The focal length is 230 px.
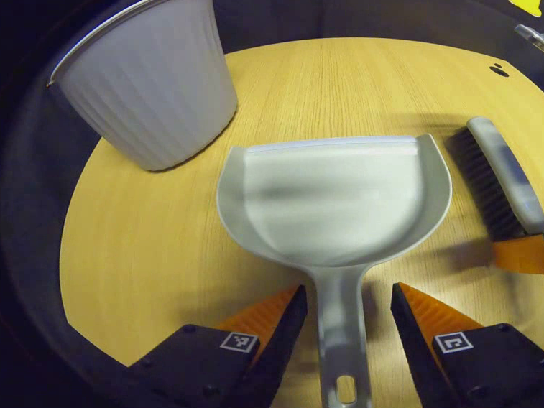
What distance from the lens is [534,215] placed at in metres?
0.09

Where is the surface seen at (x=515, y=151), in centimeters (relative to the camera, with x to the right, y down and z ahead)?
(29.0, -8.2, 15.5)

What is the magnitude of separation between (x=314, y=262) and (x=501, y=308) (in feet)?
0.56

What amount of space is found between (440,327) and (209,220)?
0.21 m

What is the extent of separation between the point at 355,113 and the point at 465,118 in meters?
0.15

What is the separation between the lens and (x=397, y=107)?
23.6cm

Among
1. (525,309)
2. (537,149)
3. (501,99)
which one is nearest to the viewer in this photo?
(525,309)

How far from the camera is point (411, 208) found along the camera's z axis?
0.536 ft

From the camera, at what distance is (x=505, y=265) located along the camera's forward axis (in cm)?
10.5

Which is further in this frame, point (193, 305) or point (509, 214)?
point (193, 305)

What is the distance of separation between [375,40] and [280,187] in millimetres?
498

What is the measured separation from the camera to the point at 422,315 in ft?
0.27

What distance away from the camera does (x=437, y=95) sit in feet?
0.77

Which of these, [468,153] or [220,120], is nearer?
[468,153]

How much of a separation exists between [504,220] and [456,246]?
0.181 feet

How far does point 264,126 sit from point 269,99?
68 mm

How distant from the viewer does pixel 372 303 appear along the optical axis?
5.62 inches

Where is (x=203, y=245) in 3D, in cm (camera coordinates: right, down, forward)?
(-6.7, 4.2, 20.8)

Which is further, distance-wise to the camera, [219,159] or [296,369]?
[219,159]

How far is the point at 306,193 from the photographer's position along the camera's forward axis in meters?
0.20

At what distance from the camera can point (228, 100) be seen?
26.7 cm

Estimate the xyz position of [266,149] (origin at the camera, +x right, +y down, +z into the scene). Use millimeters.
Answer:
(-7, -61, 224)

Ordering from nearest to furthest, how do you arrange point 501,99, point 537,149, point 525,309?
point 525,309
point 537,149
point 501,99
